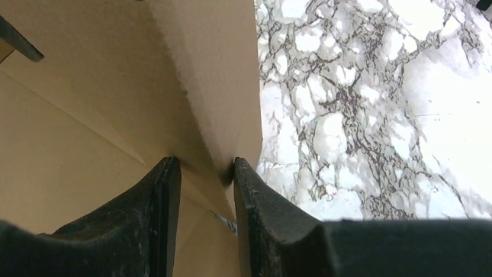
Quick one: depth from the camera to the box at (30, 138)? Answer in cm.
26.7

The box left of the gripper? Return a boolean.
true

